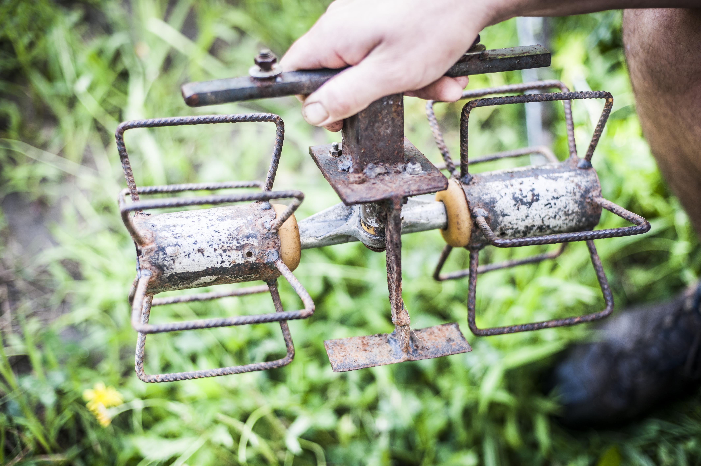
camera-nearest of the surface at [432, 6] and the yellow plastic spacer @ [455, 215]: The surface at [432, 6]
depth at the rebar cage @ [267, 256]: 39.2 centimeters
the metal roller cylinder @ [209, 247] to the rebar cage @ [267, 256] dist: 3.6 centimeters
depth of the metal mounting plate @ [392, 349]: 41.0 centimeters
viewer distance to the metal roller cylinder @ [209, 247]: 38.3 centimeters
distance the metal mounting plate @ [392, 349] to the rusty handle @ [321, 76]: 17.9 centimeters
